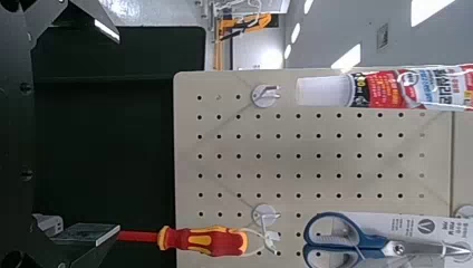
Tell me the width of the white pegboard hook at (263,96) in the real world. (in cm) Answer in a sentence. The breadth of the white pegboard hook at (263,96) is about 4.1 cm.
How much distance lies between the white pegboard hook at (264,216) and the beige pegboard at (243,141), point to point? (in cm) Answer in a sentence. The actual distance between the white pegboard hook at (264,216) and the beige pegboard at (243,141) is close to 11.4 cm.
